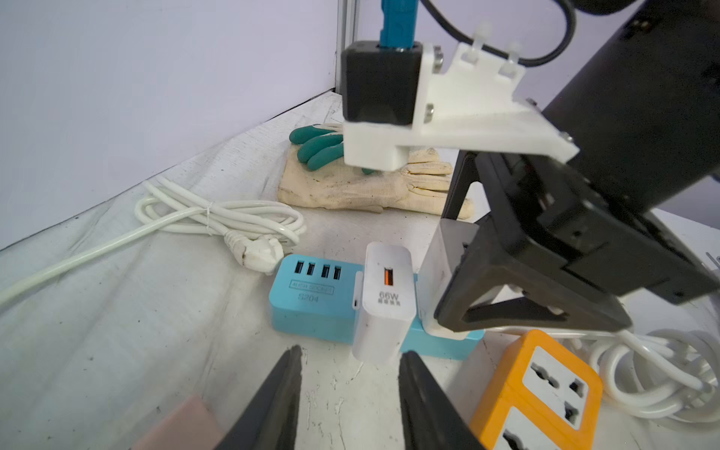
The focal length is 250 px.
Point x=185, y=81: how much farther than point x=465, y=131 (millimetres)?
199 mm
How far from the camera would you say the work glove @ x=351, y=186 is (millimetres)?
316 mm
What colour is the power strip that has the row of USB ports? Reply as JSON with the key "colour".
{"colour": "light blue"}
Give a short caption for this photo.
Robot grippers near power strips and chargers
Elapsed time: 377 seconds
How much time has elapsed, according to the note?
377 seconds
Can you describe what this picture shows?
Dark robot grippers are over a pale work surface holding a blue power strip with white chargers, an orange socket block, coiled white cables and some work gloves.
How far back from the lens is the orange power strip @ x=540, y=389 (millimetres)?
163 mm
